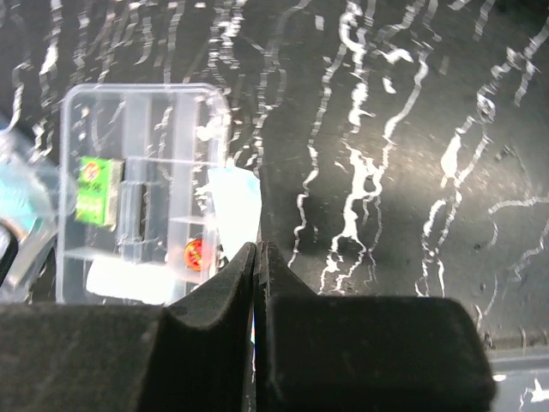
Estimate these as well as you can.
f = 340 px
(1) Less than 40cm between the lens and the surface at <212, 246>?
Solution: yes
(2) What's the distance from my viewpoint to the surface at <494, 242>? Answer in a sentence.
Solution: The camera is 21.4cm from the surface at <494, 242>.
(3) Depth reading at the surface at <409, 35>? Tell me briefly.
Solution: Looks like 22.4cm.
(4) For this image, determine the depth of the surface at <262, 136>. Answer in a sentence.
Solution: It's roughly 26.0cm from the lens.
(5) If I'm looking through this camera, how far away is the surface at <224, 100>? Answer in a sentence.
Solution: I'd say 26.9cm.
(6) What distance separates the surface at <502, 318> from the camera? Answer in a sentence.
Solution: It's 21.4cm away.
